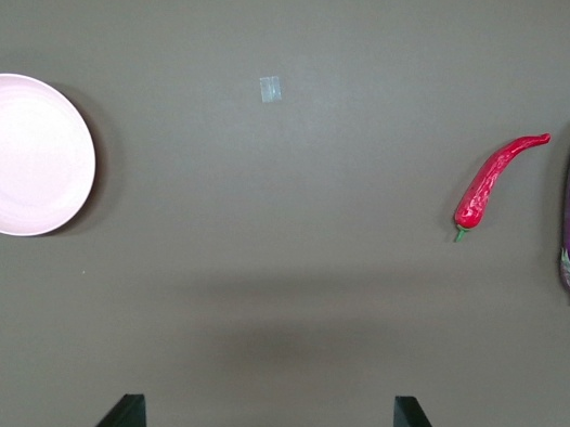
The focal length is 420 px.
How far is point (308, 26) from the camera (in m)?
0.515
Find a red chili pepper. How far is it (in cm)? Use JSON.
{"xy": [474, 203], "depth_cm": 52.6}
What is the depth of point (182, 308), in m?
0.576
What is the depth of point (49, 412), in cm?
60.4
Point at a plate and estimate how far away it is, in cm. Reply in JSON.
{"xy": [21, 150], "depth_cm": 53.7}
